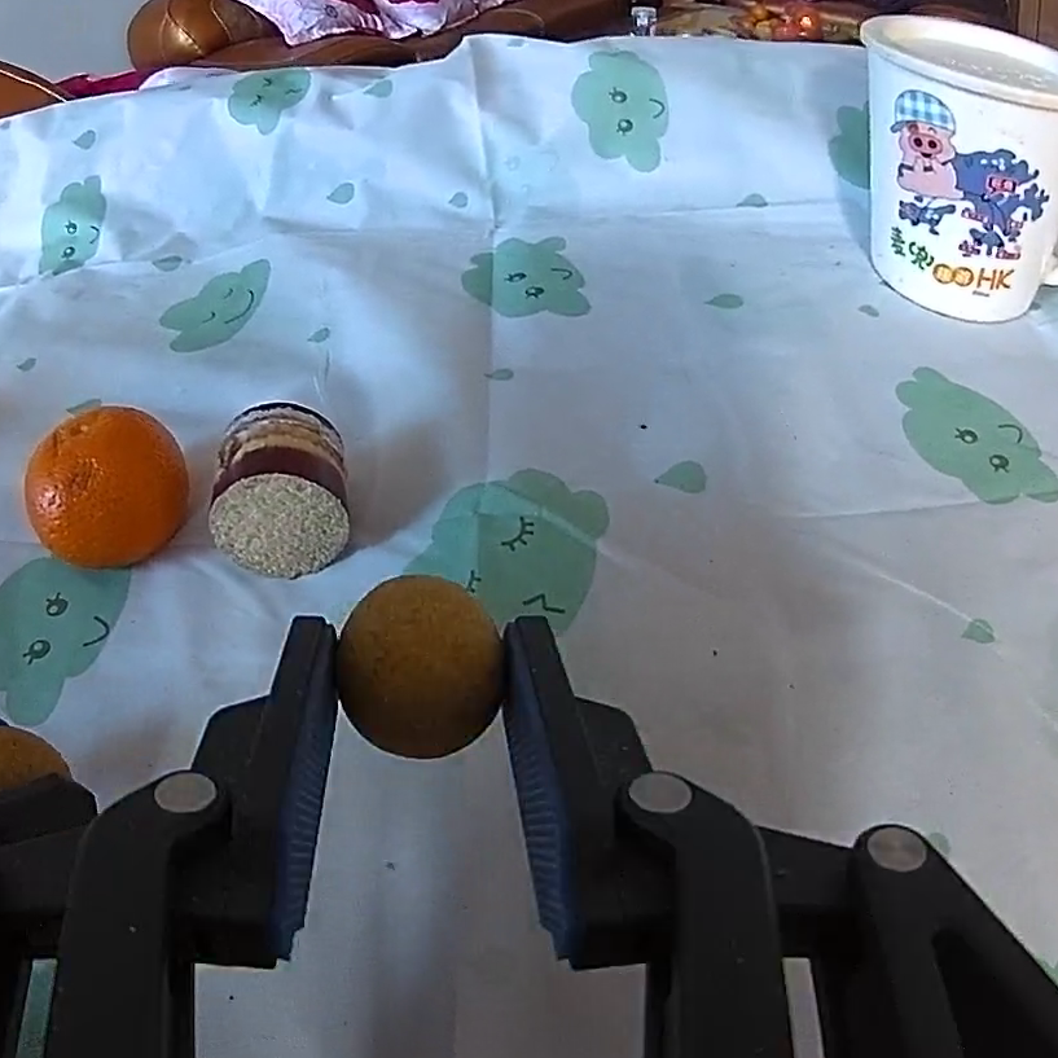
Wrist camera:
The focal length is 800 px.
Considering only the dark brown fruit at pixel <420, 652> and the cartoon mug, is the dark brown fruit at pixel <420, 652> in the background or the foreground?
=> the foreground
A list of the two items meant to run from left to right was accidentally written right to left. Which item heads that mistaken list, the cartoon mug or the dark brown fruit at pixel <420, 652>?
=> the cartoon mug
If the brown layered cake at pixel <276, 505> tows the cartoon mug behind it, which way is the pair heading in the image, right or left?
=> left
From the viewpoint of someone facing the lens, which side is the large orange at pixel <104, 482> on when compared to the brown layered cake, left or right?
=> right
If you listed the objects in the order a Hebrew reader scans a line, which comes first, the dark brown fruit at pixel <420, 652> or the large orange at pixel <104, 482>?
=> the dark brown fruit
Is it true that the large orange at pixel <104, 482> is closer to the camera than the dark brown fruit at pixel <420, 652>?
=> no
